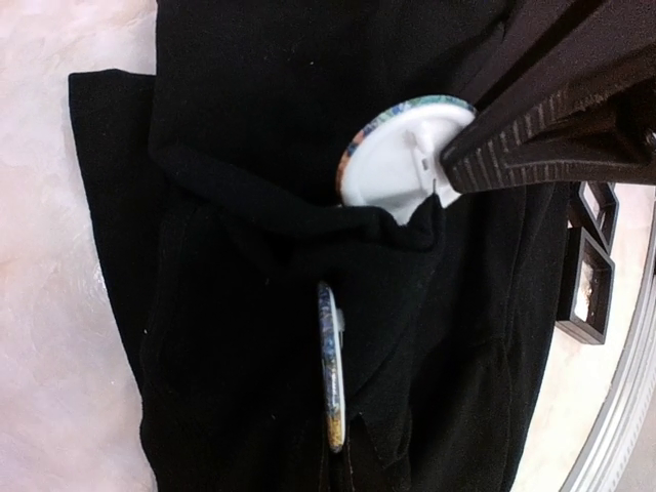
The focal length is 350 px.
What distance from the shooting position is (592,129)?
3.08 inches

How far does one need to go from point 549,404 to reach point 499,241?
5.33 inches

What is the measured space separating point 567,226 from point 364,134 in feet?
0.69

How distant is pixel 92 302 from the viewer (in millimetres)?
108

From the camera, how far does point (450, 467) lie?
0.14 metres

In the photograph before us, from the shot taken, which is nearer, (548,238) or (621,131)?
(621,131)

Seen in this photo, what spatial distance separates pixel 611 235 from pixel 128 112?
1.124 ft

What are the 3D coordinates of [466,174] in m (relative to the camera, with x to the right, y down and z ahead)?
(0.036, -0.017, 0.085)

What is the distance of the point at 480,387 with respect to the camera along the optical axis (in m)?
0.15

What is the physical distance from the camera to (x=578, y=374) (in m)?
0.22

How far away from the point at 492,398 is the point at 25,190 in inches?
8.61

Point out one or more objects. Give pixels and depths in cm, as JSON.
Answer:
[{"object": "round white-backed brooch", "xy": [395, 159], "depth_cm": 8.3}]

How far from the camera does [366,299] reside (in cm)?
8.3

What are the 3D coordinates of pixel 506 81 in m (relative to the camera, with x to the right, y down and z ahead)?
(0.044, -0.039, 0.074)

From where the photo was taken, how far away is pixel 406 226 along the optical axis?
91 mm

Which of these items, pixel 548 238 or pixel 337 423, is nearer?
pixel 337 423

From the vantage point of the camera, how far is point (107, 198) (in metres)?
0.11

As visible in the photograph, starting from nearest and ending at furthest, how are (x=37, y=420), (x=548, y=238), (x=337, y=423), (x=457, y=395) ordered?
(x=337, y=423) → (x=37, y=420) → (x=457, y=395) → (x=548, y=238)
